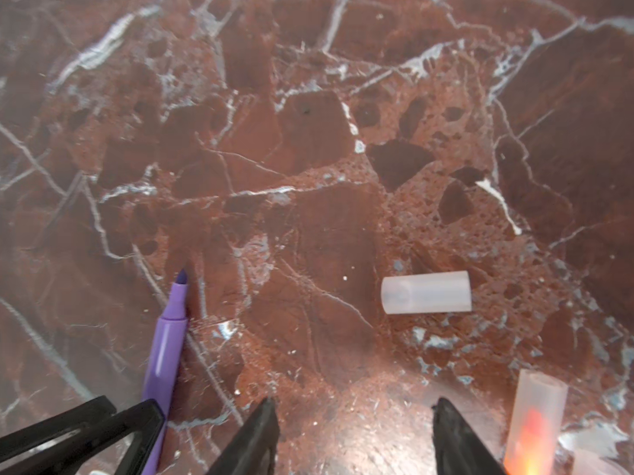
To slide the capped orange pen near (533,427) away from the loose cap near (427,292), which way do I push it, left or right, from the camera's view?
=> right
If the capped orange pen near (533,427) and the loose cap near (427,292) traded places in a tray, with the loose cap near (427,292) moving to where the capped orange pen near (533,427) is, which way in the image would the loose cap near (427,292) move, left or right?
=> right
